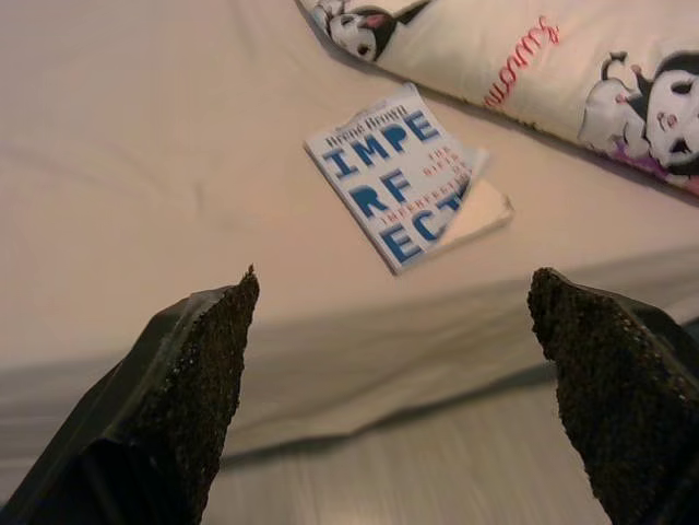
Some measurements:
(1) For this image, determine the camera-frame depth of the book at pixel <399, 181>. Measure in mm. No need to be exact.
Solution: roughly 481mm
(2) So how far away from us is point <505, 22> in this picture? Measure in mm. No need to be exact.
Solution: roughly 523mm
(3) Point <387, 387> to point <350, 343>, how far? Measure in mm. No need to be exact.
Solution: roughly 129mm
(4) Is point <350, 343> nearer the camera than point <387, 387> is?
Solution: yes
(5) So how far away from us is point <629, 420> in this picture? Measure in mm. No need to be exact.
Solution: roughly 70mm
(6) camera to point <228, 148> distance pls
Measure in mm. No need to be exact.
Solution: roughly 494mm
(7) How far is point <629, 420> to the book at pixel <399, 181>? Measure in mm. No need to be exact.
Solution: roughly 425mm
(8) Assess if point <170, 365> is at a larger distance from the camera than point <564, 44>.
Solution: no
